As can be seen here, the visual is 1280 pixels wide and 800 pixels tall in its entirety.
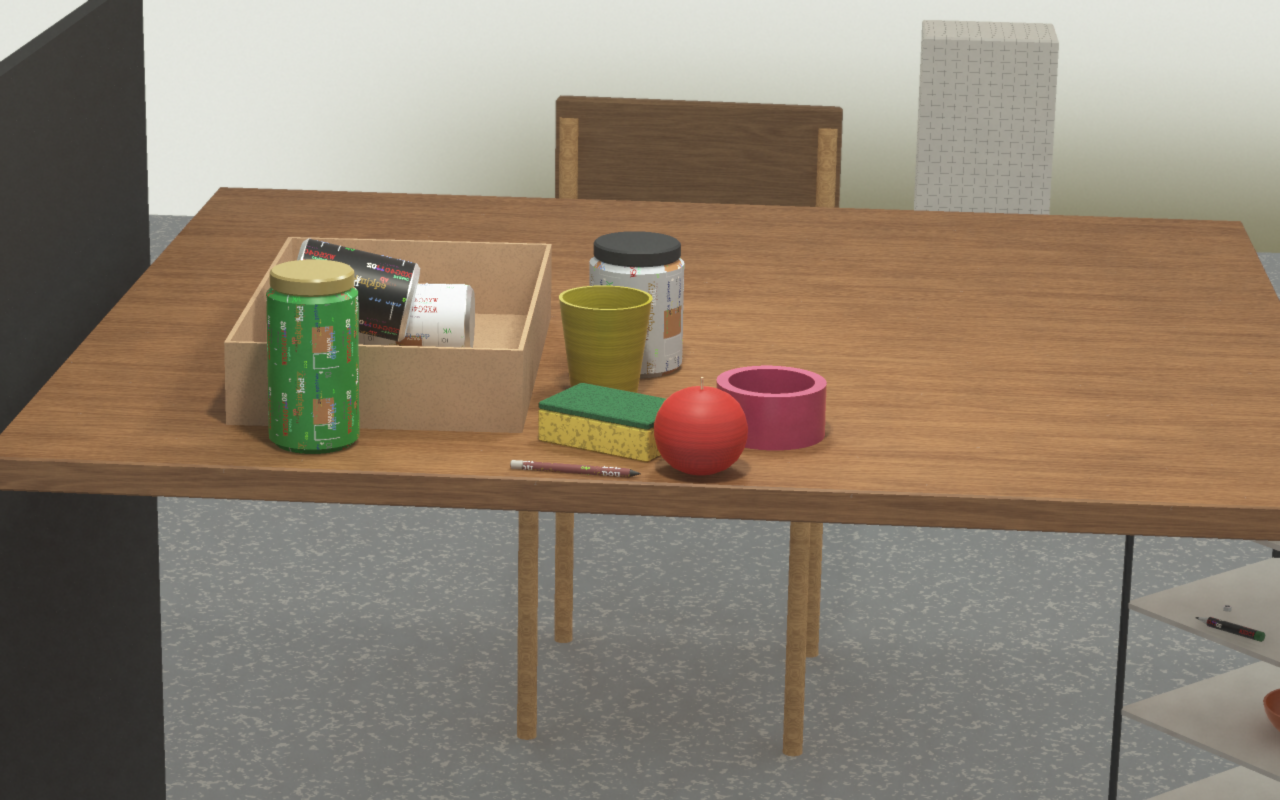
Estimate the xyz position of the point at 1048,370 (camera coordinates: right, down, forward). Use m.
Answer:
(0.385, -0.028, 2.928)

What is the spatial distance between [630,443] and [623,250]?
0.269 meters

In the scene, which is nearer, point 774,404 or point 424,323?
point 774,404

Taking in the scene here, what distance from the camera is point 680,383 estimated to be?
2.866m

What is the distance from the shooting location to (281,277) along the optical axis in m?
2.608

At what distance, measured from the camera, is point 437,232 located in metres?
3.401

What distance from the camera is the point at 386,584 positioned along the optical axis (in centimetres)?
501.9

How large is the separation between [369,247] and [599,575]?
207.5 centimetres

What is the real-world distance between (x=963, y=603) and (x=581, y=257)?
1.836m

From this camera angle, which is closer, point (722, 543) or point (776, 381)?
point (776, 381)

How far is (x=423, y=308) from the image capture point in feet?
9.505

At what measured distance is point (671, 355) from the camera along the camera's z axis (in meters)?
2.882

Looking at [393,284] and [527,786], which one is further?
[527,786]

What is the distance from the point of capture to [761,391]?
9.028ft

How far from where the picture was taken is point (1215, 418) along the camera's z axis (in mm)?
2791

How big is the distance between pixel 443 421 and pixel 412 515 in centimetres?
264.8

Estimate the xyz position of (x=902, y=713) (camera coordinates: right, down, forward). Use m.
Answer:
(0.384, 0.458, 4.542)
